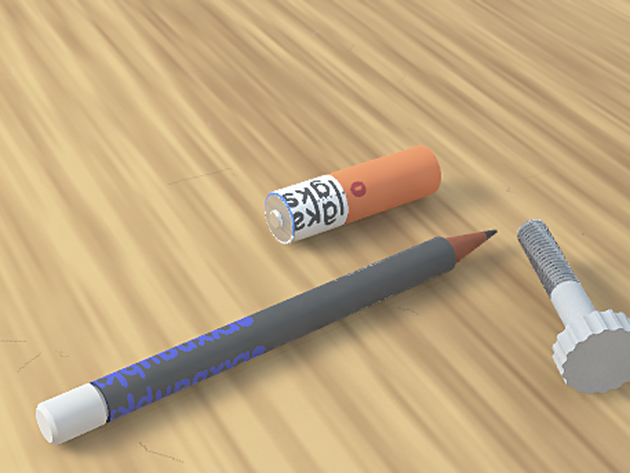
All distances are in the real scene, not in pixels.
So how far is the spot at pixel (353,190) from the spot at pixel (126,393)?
3.7in
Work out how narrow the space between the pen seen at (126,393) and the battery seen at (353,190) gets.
0.8in
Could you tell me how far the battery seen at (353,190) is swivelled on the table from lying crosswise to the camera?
35 degrees
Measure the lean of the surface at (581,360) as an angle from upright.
0 degrees
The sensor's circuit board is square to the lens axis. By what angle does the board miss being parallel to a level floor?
56 degrees
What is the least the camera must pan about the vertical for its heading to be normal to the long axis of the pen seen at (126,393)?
38 degrees
